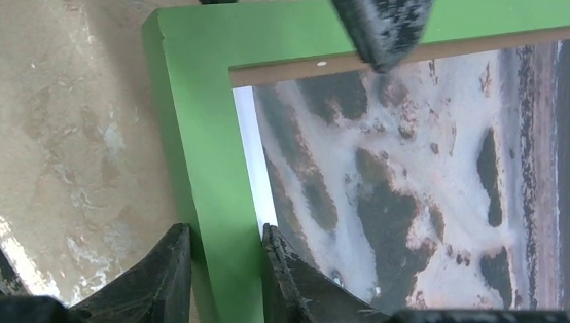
Prompt: From the camera's point of view, which is nearer: point (101, 252) or point (276, 293)?
Response: point (276, 293)

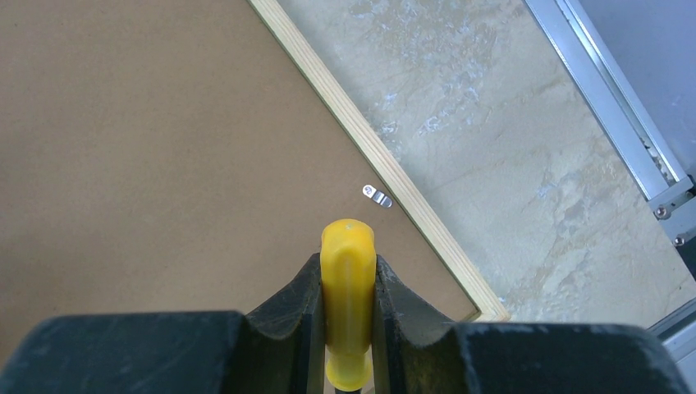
Prompt: From the camera's point of view, which is nearer: point (368, 341) or point (297, 107)?
Response: point (368, 341)

